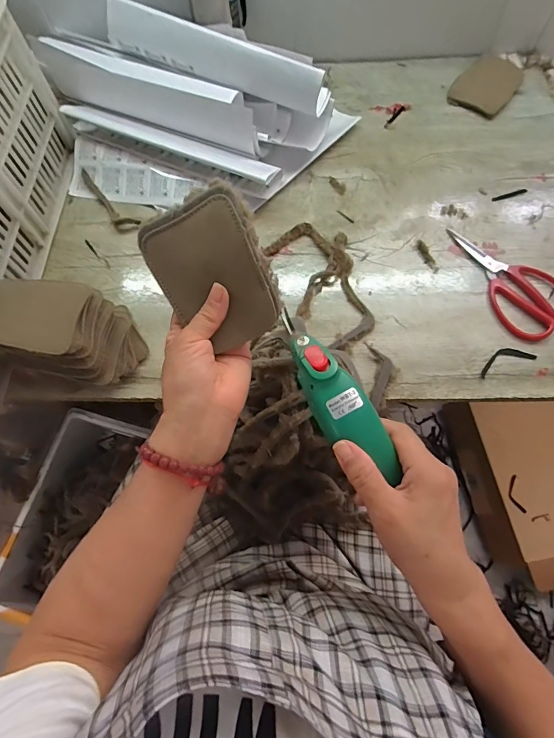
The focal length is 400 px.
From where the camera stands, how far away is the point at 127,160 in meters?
0.606

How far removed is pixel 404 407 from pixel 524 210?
22.55 inches

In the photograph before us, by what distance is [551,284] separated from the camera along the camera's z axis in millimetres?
536

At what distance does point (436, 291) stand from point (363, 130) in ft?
1.037

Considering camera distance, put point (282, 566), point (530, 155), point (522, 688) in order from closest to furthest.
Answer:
1. point (522, 688)
2. point (282, 566)
3. point (530, 155)

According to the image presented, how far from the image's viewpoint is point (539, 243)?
0.564 meters

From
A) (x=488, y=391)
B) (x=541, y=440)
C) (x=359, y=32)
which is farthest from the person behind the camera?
(x=541, y=440)

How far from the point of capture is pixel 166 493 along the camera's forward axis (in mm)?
299

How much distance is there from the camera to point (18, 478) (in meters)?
0.822

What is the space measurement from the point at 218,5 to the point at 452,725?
822mm

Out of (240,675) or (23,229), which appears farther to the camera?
(23,229)

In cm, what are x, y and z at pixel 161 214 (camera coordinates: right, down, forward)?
(-9.5, -12.8, 32.8)

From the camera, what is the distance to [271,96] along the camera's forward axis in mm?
576

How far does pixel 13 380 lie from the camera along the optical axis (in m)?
0.505

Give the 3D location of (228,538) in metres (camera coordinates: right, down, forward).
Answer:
(-0.057, 0.199, 0.468)

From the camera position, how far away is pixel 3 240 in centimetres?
49.3

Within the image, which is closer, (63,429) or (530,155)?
(530,155)

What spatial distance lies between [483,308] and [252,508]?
39.0 cm

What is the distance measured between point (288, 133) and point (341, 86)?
16.6cm

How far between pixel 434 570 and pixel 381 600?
0.410 ft

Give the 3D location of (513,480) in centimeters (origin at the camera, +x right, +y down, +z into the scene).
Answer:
(51.8, 24.5, 87.0)

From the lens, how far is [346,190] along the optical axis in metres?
0.606

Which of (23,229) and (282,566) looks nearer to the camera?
(282,566)
